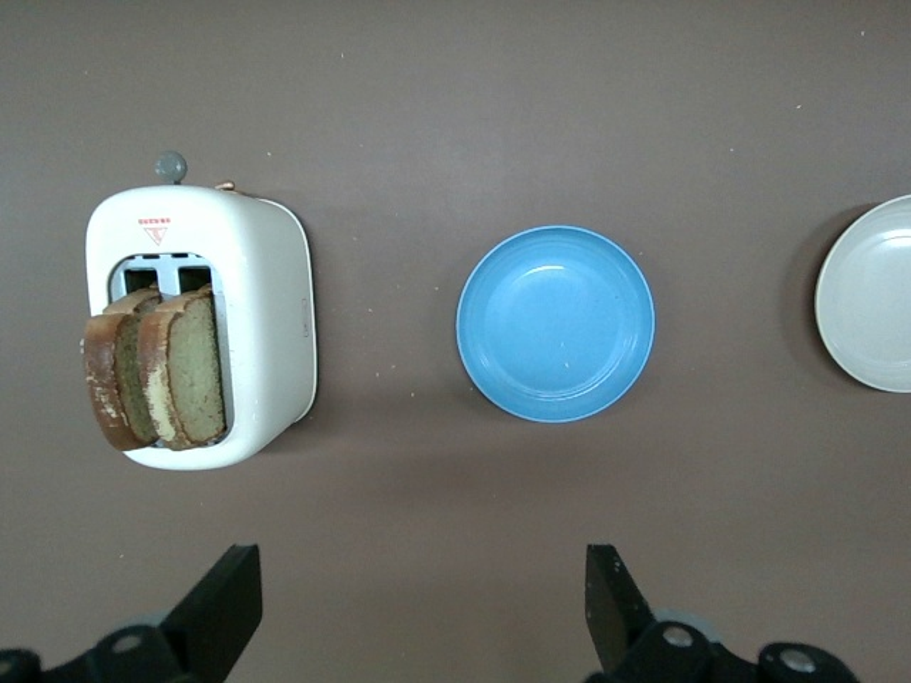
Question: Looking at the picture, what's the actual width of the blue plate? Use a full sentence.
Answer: The real-world width of the blue plate is close to 7.8 in.

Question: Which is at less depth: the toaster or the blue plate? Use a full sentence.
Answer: Comparing the toaster and the blue plate, the smaller distance from the camera belongs to the toaster.

